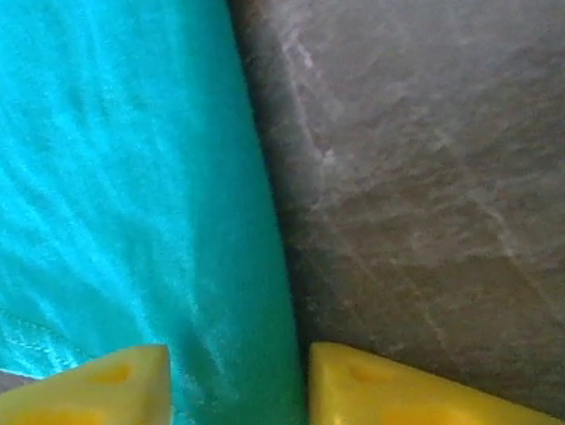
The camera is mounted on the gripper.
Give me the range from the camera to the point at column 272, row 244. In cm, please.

Its depth is about 8.8 cm.

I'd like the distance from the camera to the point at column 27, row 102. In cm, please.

Estimated at 10.5 cm.

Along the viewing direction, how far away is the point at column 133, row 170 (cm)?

Its depth is about 9.4 cm.

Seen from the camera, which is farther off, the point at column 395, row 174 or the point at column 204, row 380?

The more distant is the point at column 204, row 380.

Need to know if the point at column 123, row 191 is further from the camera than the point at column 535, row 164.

Yes

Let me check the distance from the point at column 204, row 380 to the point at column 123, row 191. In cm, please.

I get 3.4 cm.

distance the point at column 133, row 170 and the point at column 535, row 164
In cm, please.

About 5.9 cm, straight-line.

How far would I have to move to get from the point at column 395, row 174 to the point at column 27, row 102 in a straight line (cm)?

~7.0 cm

